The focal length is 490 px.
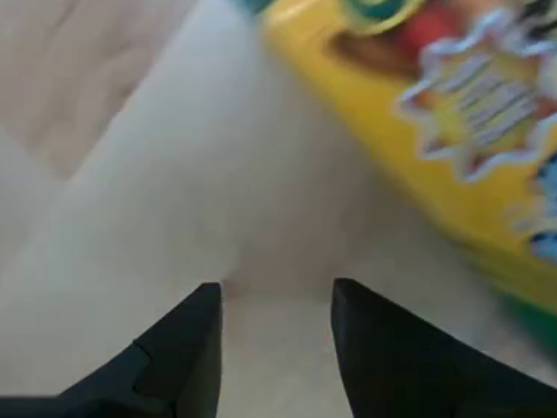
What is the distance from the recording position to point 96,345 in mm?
126

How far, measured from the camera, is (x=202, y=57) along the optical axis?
0.108m

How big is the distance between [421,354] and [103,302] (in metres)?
0.084

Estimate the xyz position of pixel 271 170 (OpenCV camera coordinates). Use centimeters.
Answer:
(-0.2, -0.9, 11.3)

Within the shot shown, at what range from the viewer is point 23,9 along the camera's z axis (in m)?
0.107

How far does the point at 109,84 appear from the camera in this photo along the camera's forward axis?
11.0cm

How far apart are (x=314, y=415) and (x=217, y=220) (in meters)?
0.058

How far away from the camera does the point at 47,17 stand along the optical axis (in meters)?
0.107

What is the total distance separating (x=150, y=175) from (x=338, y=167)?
4.4 centimetres

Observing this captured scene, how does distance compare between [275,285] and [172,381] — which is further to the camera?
[275,285]

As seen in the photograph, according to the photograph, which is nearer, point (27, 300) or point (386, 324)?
point (386, 324)

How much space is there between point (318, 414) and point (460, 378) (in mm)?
71

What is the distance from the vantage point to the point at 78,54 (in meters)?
0.109

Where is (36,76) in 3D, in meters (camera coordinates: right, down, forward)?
(-0.057, -0.031, 0.110)

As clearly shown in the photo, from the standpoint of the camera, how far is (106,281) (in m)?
0.121

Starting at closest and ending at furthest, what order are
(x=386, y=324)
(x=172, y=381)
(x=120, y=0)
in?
1. (x=172, y=381)
2. (x=386, y=324)
3. (x=120, y=0)

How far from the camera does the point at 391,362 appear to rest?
7.6 centimetres

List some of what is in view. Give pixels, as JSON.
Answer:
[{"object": "crayon box", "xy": [496, 111]}]
